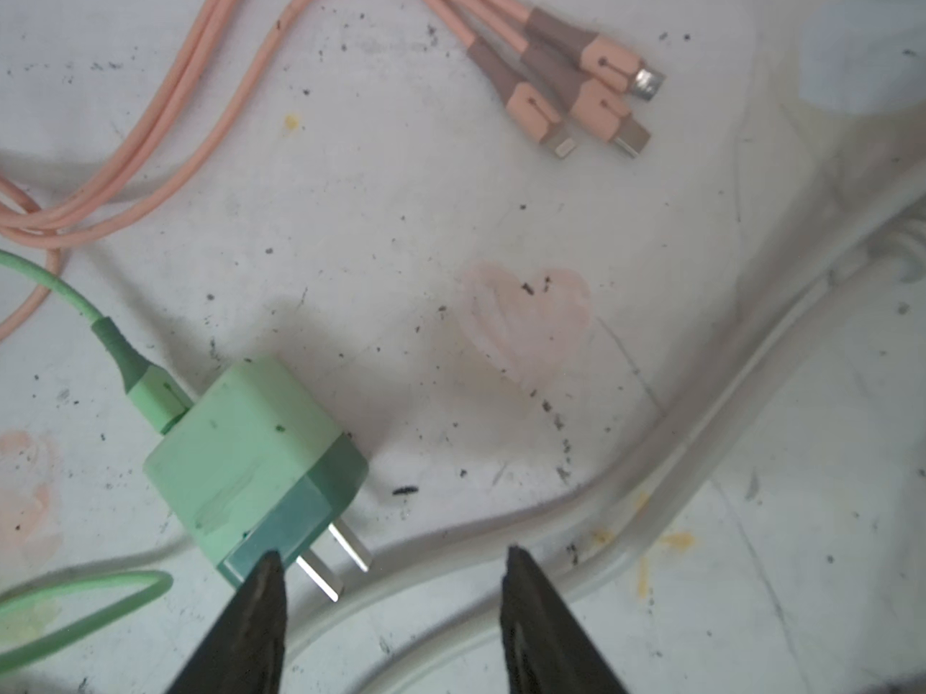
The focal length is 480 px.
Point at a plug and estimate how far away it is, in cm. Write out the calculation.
Location: (616, 64)
Endpoints: (531, 10), (656, 92)
Apparent size = √((656 - 531)² + (92 - 10)²) = 149 px
Physical size ≈ 3.9 cm
Distance = focal length · physical size / apparent size = 480 · 3.9 / 149 = 12.6 cm
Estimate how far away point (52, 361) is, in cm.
15.6
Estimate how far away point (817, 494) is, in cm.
12.7
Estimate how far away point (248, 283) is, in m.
0.147
